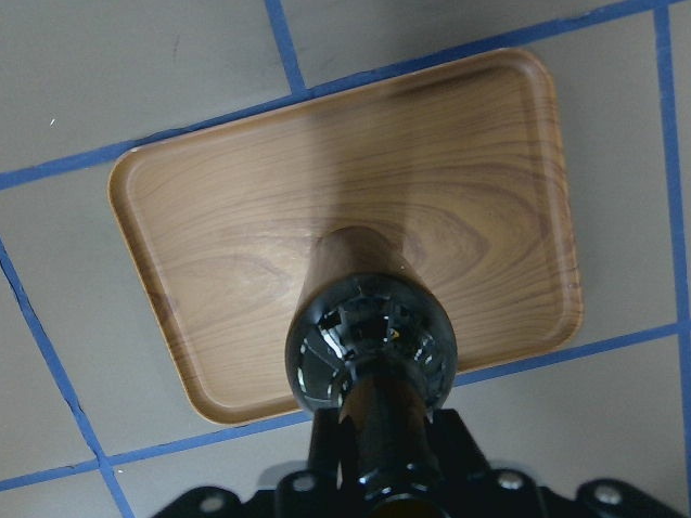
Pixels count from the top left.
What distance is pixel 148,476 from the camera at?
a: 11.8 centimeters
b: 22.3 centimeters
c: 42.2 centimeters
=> c
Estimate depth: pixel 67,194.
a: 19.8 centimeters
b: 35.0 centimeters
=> b
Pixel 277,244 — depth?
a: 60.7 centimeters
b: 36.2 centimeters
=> b
